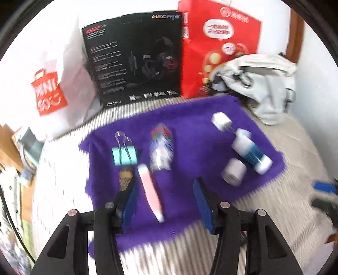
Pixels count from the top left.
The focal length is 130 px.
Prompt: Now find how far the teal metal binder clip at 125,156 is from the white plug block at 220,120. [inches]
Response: roughly 7.8 in

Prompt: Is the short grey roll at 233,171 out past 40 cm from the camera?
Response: no

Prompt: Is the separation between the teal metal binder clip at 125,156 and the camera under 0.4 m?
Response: yes

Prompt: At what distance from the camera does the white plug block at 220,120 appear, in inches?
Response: About 9.7 in.

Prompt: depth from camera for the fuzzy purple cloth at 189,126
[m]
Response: Somewhere near 0.268 m.

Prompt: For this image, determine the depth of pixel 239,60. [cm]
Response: Close to 20.2 cm.

